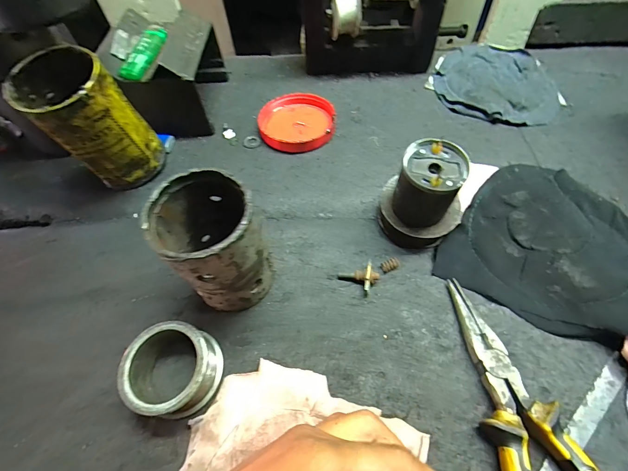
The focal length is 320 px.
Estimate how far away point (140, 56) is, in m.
0.33
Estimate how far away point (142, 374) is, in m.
0.22
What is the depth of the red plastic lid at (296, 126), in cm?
38.4
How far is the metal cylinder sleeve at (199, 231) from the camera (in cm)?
24.3
